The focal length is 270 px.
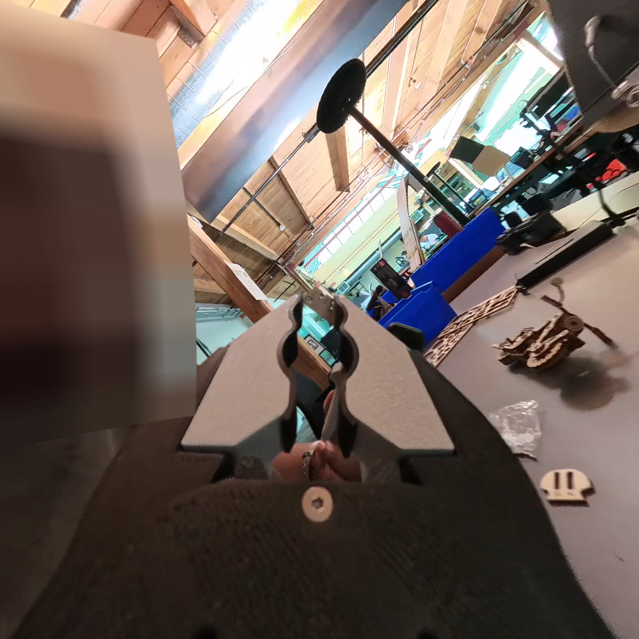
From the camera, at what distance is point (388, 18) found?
2.229m

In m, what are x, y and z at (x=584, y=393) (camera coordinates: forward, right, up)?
(0.214, 0.211, -0.059)

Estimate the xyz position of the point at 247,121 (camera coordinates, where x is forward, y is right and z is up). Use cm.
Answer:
(237.4, -64.1, 175.2)

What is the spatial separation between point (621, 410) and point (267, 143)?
9.860 ft

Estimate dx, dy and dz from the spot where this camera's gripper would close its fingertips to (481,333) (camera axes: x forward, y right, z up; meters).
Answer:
(0.305, 0.276, -0.039)

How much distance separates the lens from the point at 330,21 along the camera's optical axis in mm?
2183

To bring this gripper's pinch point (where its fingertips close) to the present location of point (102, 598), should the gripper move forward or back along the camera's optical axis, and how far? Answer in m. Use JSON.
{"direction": "back", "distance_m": 0.113}

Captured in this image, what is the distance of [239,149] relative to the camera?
2.440 meters

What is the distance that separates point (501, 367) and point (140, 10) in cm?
307.8

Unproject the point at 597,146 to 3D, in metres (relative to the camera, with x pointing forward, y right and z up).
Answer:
(1.579, 1.640, 1.021)

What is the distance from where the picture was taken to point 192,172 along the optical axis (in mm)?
2419

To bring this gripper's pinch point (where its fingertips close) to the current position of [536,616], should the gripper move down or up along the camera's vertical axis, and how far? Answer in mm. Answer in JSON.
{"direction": "down", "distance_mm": 57}

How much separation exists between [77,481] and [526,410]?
0.392 m

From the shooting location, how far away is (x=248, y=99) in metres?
2.352

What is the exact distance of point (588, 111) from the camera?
287mm

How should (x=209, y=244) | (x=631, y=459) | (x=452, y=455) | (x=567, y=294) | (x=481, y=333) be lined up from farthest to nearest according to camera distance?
(x=209, y=244) → (x=481, y=333) → (x=567, y=294) → (x=631, y=459) → (x=452, y=455)

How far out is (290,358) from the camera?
107mm

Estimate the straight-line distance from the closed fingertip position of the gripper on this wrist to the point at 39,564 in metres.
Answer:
0.262

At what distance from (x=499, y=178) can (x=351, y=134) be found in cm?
251.9

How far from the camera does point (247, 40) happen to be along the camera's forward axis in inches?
71.90

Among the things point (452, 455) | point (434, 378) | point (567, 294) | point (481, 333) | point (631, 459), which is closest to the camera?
point (452, 455)

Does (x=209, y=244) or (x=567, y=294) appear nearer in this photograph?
(x=567, y=294)

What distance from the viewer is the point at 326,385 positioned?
6.790 ft

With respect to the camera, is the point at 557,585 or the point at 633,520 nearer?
the point at 557,585

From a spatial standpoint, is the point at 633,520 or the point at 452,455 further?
the point at 633,520

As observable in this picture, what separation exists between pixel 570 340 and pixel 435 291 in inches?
16.69
